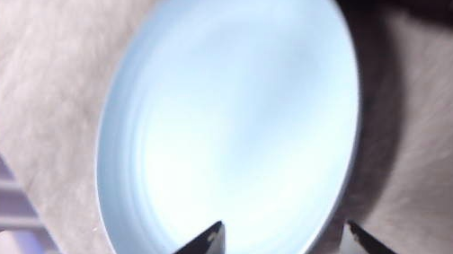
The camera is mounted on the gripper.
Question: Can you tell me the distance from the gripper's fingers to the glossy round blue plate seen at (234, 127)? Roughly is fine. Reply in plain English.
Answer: The straight-line distance between the gripper tips and the glossy round blue plate seen at (234, 127) is 127 mm.

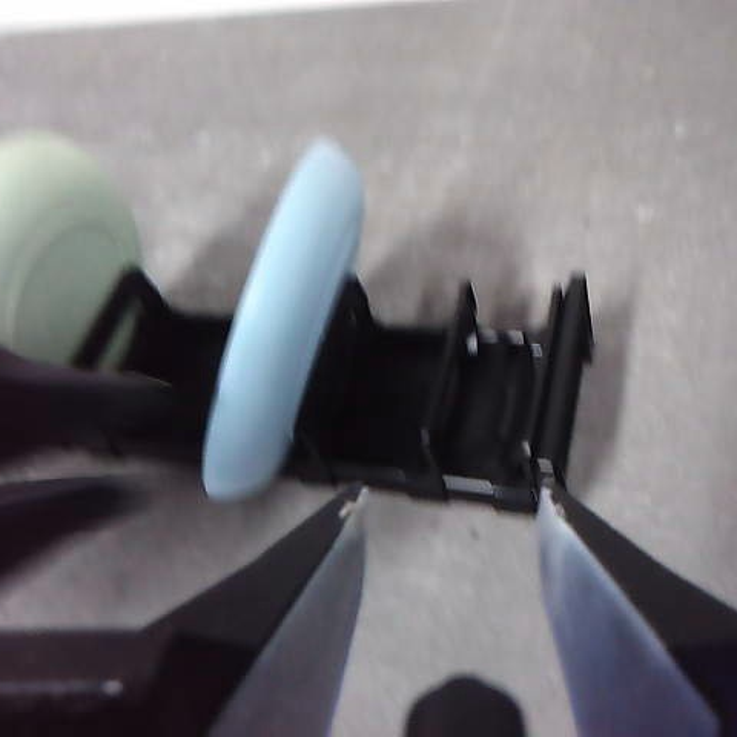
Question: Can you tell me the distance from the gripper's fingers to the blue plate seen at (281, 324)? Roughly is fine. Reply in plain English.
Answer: The straight-line distance between the gripper tips and the blue plate seen at (281, 324) is 176 mm.

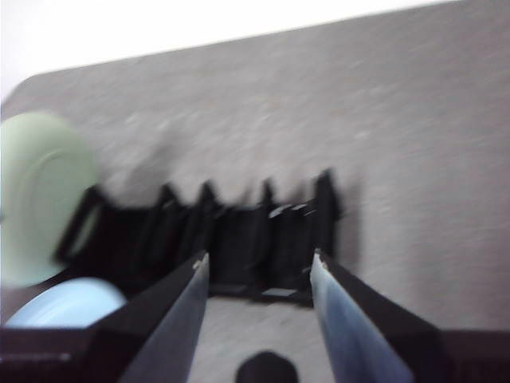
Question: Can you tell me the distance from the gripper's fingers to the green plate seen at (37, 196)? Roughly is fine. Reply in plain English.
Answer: The straight-line distance between the gripper tips and the green plate seen at (37, 196) is 366 mm.

